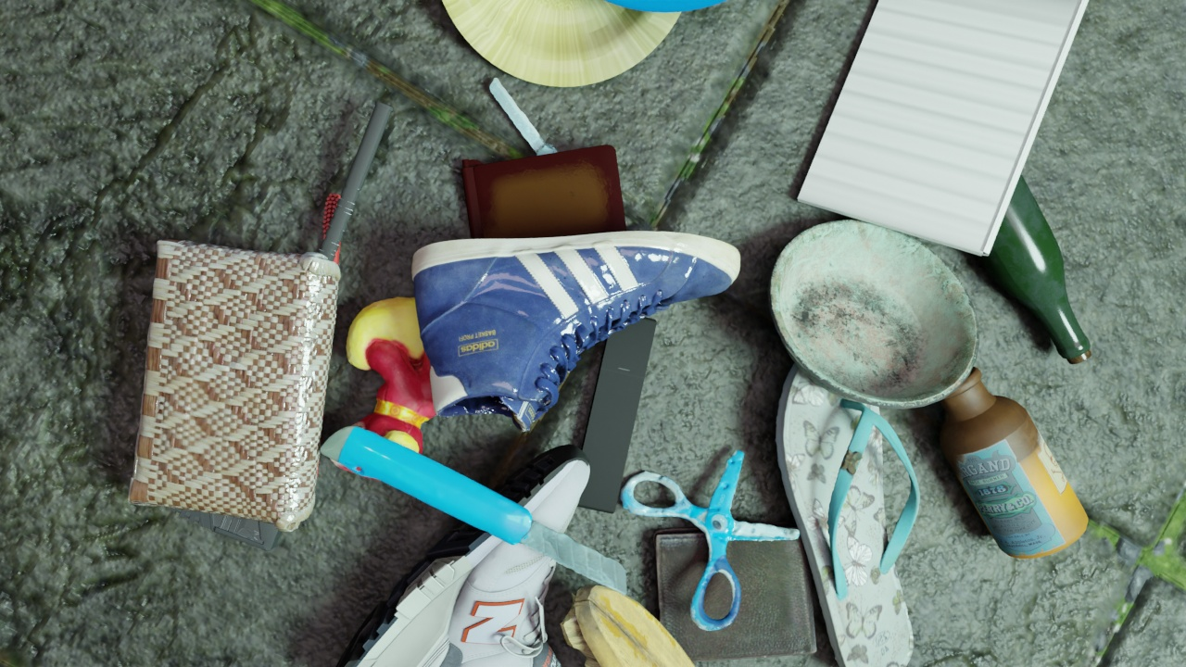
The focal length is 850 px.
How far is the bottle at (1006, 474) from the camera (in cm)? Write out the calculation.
Edge pixels: (957, 387), (1056, 552)
Actual size across the line of sight ≈ 14.7 cm
Size in pixels = √((1056 - 957)² + (552 - 387)²) = 192 px
Distance = focal length × actual size / size in pixels = 850 × 14.7 / 192 = 65.1 cm
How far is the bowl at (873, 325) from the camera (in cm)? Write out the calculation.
Edge pixels: (772, 314), (975, 314)
Actual size across the line of sight ≈ 15.0 cm
Size in pixels = 975 - 772 = 203 px
Distance = focal length × actual size / size in pixels = 850 × 15.0 / 203 = 62.8 cm
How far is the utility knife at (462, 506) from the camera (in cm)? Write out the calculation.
Edge pixels: (328, 436), (625, 575)
Actual size across the line of sight ≈ 21.0 cm
Size in pixels = √((625 - 328)² + (575 - 436)²) = 328 px
Distance = focal length × actual size / size in pixels = 850 × 21.0 / 328 = 54.4 cm
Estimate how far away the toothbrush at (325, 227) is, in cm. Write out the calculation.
Edge pixels: (335, 193), (335, 467)
Actual size across the line of sight ≈ 19.9 cm
Size in pixels = 467 - 193 = 274 px
Distance = focal length × actual size / size in pixels = 850 × 19.9 / 274 = 61.7 cm
